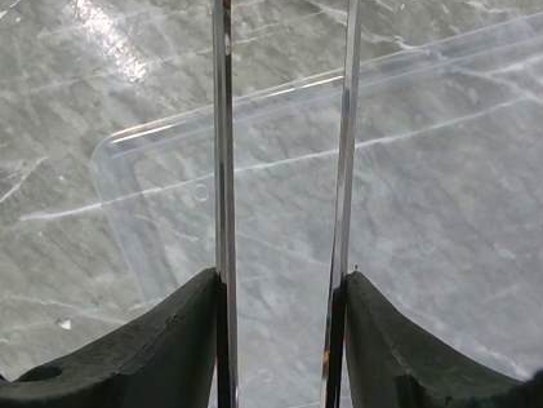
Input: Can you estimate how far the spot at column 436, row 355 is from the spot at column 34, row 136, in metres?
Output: about 0.310 metres
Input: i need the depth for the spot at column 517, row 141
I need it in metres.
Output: about 0.300 metres
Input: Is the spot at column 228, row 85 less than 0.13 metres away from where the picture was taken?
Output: no
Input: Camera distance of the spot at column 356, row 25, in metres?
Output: about 0.286 metres
